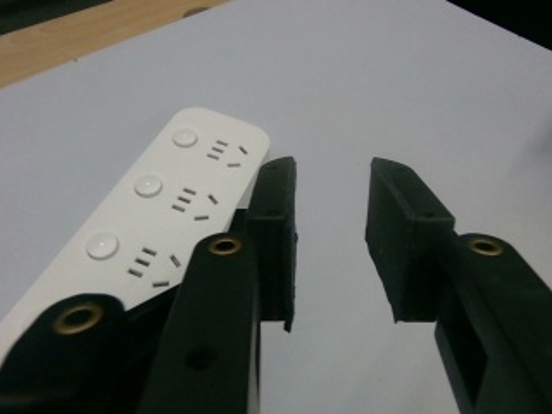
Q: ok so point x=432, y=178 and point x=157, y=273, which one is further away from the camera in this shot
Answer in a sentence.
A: The more distant is point x=432, y=178.
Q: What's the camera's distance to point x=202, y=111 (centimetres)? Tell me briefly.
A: 25.8 cm or so.
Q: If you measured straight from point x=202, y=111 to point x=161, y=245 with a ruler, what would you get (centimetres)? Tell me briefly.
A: Around 10.4 cm.
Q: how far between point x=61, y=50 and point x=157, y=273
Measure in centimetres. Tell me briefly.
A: Straight line: 28.0 cm.
